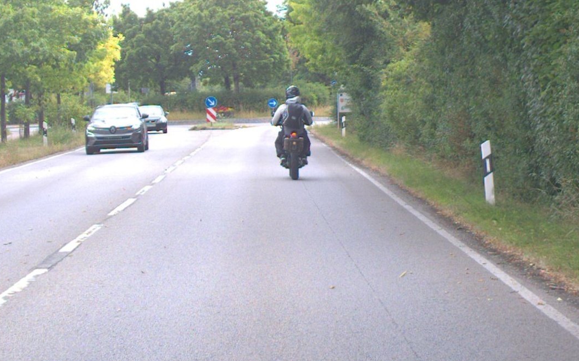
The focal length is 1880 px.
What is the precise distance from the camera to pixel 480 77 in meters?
31.4

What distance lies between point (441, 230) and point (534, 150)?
5.45 m

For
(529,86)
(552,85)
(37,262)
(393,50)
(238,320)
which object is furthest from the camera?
(393,50)

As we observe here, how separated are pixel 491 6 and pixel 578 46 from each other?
653 centimetres

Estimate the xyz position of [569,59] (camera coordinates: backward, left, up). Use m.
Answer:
(-21.30, -3.17, 1.36)

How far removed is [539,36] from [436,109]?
16.2 meters

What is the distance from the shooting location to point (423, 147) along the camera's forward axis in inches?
1760

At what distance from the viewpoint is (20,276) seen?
52.0 ft

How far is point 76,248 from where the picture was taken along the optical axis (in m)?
18.4

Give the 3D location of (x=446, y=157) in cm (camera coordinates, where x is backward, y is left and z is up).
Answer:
(-3628, -302, 44)

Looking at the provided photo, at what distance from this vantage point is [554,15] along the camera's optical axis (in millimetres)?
22161

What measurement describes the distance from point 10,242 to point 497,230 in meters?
5.56

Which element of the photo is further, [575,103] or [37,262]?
[575,103]

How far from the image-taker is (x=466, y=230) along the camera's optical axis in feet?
71.5

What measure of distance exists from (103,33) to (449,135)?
35.7 metres

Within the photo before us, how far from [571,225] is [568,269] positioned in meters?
4.15

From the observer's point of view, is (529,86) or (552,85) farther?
(529,86)

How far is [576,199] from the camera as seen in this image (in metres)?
24.1

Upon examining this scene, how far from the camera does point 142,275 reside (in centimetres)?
1600

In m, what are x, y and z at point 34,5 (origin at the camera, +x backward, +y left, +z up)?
(-65.44, 8.88, 6.07)

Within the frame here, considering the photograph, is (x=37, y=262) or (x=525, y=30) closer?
(x=37, y=262)

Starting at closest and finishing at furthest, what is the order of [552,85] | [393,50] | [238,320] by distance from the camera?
[238,320] → [552,85] → [393,50]

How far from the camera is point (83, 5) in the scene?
215 ft
